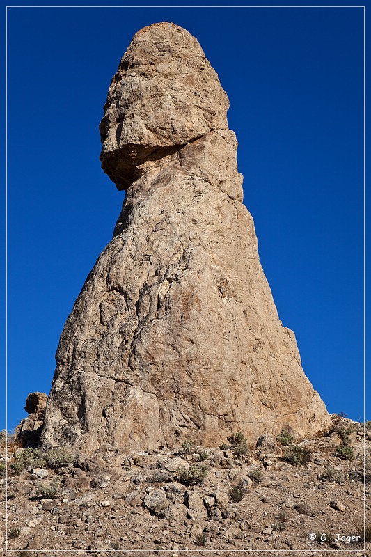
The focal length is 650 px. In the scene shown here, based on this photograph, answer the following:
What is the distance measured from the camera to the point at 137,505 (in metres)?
9.65

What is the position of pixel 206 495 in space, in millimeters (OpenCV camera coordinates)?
(314, 3258, 9828)

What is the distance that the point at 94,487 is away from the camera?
10.2 m

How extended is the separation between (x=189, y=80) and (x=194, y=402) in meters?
7.22

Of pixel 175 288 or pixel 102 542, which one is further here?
pixel 175 288

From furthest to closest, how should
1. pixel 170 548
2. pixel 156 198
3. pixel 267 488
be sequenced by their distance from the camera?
pixel 156 198
pixel 267 488
pixel 170 548

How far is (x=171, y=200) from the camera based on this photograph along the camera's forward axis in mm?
13438

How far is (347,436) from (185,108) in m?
7.64

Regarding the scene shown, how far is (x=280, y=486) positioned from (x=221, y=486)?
1.02 m

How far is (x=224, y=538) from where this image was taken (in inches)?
355

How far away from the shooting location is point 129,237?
1316 centimetres

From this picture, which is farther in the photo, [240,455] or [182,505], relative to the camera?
[240,455]

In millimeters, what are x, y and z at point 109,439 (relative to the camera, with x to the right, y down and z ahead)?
(-1306, 2773, 11258)

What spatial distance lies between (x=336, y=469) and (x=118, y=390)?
4.04m

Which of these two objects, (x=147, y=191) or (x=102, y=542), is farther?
(x=147, y=191)

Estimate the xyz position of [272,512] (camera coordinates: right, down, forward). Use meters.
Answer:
(1.28, 3.45, 9.64)

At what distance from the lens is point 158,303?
12.1 meters

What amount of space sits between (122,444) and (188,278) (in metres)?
3.19

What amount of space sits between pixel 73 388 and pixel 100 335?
3.73ft

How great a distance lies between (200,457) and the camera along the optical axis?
1088cm

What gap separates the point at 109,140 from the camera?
48.1 ft

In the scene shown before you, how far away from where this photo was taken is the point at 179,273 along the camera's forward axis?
1224cm

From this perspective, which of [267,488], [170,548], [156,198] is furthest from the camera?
[156,198]
